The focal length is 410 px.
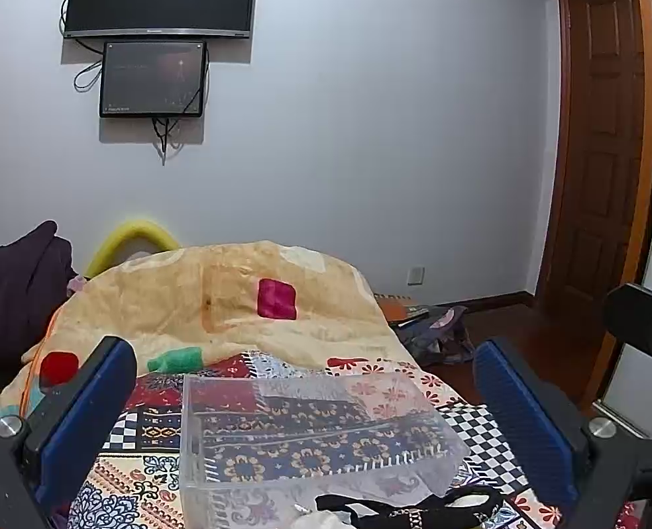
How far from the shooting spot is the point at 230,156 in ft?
5.062

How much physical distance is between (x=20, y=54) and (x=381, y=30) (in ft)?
5.067

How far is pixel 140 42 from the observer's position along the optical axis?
1210 mm

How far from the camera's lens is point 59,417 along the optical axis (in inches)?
2.84

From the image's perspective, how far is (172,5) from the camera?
119.7cm

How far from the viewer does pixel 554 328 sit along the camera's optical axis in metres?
2.079

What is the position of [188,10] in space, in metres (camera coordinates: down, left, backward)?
(-0.928, 0.502, -1.224)

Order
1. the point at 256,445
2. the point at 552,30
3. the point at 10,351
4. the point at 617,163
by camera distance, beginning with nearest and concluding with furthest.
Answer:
1. the point at 256,445
2. the point at 10,351
3. the point at 617,163
4. the point at 552,30

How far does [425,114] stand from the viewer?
5.793 feet

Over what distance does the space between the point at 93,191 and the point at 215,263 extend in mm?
902

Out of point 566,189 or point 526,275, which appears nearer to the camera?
point 566,189

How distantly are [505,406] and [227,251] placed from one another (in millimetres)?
856

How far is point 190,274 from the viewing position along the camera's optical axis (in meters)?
0.825

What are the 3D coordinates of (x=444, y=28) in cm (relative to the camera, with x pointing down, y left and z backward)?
(-111.2, -58.5, -166.0)

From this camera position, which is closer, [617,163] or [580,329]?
[617,163]

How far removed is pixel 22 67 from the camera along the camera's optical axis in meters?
1.120

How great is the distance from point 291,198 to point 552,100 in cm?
165.8
